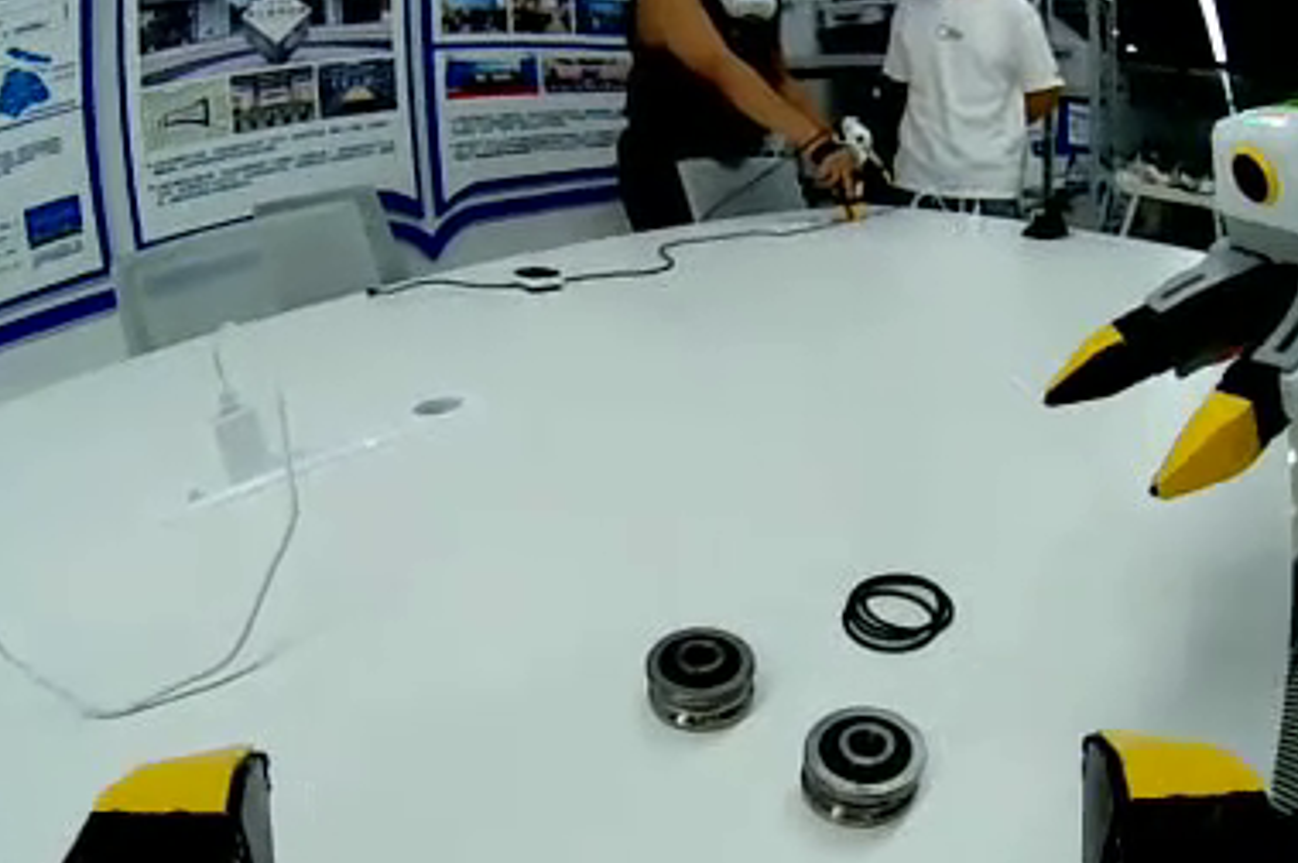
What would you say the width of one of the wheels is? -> Maybe 1.5 inches.
